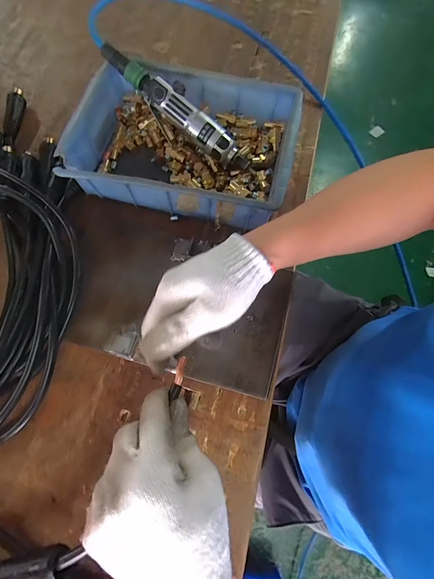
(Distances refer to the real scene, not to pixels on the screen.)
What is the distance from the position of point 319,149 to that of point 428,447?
4.199ft

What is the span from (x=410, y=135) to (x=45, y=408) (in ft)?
6.136

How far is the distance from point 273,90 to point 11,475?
587mm

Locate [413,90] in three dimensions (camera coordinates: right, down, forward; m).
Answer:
(0.925, -0.938, 1.397)

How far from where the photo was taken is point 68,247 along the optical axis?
377 mm

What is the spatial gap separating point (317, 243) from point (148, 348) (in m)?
0.191

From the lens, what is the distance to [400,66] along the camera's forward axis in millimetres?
1390

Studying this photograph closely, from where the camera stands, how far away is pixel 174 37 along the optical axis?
58.2cm

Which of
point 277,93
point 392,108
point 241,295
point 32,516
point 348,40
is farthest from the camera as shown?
point 348,40

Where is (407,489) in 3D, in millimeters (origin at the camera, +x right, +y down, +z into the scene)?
(150, 158, 239)

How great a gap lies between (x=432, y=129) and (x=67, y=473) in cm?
198.9

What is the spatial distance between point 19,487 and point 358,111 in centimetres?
177.8

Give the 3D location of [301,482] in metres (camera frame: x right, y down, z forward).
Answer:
(0.135, 0.308, 0.481)

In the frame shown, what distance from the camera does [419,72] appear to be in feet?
4.436

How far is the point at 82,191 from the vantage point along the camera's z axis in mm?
433

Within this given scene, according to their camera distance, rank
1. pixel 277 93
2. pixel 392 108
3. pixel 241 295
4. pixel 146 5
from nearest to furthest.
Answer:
pixel 241 295
pixel 277 93
pixel 146 5
pixel 392 108

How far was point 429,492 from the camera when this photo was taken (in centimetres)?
22.3

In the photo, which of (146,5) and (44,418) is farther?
(146,5)

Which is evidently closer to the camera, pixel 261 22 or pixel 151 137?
pixel 151 137

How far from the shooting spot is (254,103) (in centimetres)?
44.0

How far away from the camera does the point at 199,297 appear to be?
25.1 centimetres

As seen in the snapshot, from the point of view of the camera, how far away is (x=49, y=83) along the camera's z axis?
1.687 feet

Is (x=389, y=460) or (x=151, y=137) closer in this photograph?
(x=389, y=460)
